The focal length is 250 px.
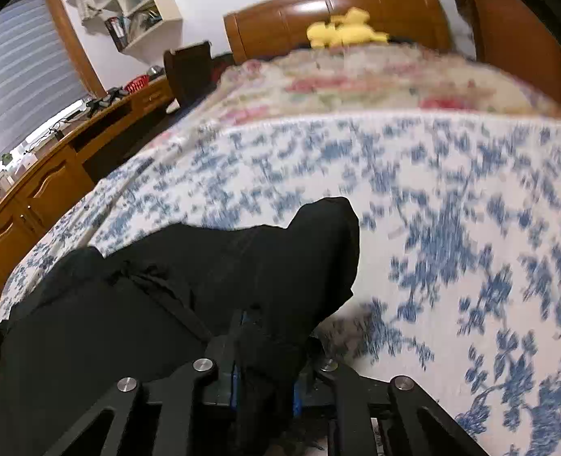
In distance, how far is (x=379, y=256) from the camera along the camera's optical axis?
6.81 inches

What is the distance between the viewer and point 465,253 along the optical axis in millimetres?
149

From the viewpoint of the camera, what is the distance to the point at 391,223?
0.193 meters

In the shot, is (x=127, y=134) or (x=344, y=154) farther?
(x=127, y=134)

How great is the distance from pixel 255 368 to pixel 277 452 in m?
0.064

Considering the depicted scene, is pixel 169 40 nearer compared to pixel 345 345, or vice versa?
pixel 345 345

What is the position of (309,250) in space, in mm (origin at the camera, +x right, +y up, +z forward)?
(12, -9, 104)

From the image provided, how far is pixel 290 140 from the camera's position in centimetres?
36.8

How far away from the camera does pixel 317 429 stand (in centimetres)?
9.7

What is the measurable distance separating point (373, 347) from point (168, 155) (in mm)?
484

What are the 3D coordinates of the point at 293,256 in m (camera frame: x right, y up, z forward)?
(0.005, -0.011, 0.105)

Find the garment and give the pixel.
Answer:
(145, 302)

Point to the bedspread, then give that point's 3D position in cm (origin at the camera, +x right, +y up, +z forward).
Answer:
(449, 221), at (13.5, 0.8, 17.4)

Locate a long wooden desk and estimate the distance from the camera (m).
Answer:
(43,188), 0.755 m

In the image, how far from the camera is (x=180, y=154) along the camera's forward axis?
0.459 meters

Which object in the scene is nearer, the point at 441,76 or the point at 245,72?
the point at 441,76

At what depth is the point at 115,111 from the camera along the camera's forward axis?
3.750 feet

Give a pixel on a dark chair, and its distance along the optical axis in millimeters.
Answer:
(189, 75), 1065 millimeters

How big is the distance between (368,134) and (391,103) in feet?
0.491

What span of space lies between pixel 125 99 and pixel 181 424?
5.347 ft

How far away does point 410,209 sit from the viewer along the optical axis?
0.646 feet
